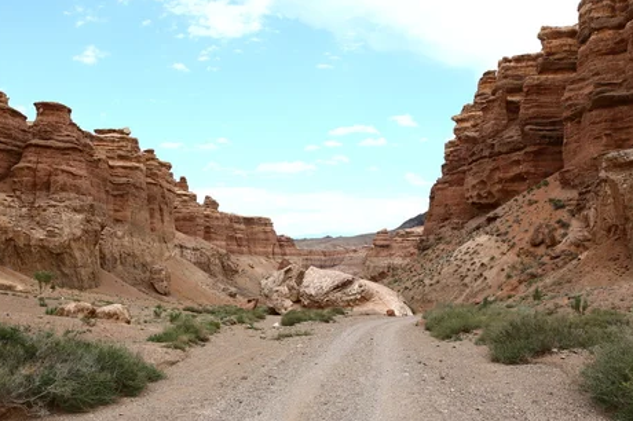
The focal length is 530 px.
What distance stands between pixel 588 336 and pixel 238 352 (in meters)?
8.57

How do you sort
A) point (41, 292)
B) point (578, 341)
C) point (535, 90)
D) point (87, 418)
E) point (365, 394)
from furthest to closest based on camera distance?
point (535, 90)
point (41, 292)
point (578, 341)
point (365, 394)
point (87, 418)

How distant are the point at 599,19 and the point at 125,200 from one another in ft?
135

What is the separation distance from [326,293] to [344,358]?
20540mm

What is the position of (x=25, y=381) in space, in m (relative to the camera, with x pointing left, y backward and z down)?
(3.94, -7.17, 2.33)

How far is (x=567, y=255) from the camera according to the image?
28984mm

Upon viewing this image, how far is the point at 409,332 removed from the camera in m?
19.5

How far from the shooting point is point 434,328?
19042mm

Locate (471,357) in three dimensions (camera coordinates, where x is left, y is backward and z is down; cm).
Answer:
(-359, -1210, 340)

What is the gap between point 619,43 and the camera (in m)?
33.6

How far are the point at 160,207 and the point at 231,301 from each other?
13197mm

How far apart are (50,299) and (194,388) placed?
1756cm

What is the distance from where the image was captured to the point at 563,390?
782 centimetres

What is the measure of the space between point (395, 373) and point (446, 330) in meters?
7.19

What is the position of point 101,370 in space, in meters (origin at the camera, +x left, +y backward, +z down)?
(3.53, -8.65, 2.63)

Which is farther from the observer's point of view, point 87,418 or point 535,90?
point 535,90

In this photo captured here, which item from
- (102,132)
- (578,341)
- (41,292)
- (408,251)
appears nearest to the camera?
(578,341)

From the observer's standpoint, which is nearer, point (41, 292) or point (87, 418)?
point (87, 418)

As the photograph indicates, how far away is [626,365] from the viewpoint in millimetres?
6688

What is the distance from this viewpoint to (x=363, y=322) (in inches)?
1009

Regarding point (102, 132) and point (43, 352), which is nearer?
point (43, 352)

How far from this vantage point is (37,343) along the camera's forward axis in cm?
848

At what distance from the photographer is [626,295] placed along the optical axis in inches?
621
